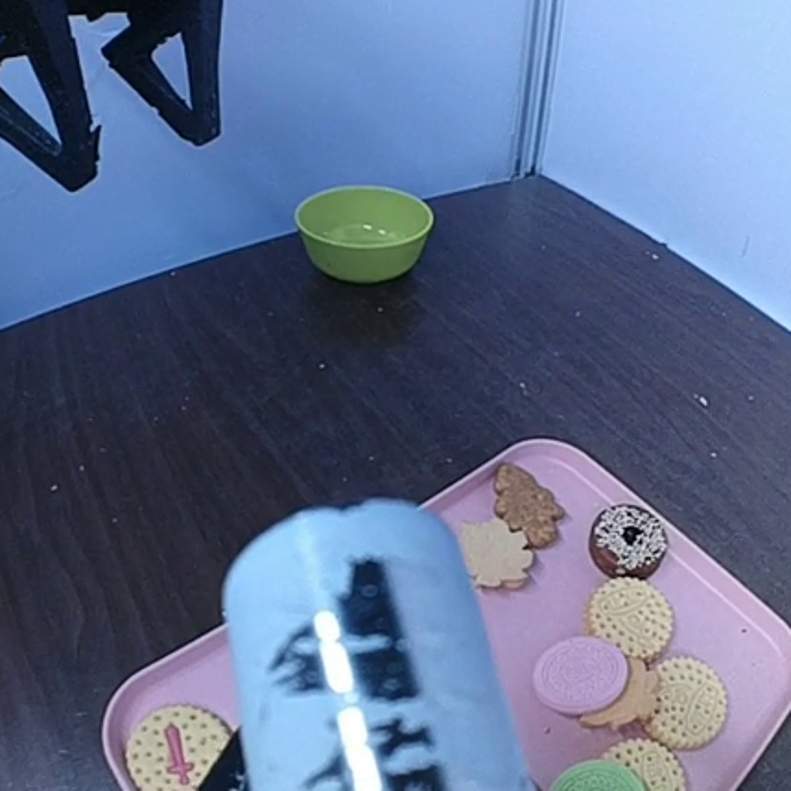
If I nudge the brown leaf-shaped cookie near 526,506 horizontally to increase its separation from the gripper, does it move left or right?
right

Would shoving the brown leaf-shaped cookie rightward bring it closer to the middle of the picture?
no

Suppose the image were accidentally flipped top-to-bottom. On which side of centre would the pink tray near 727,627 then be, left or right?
right

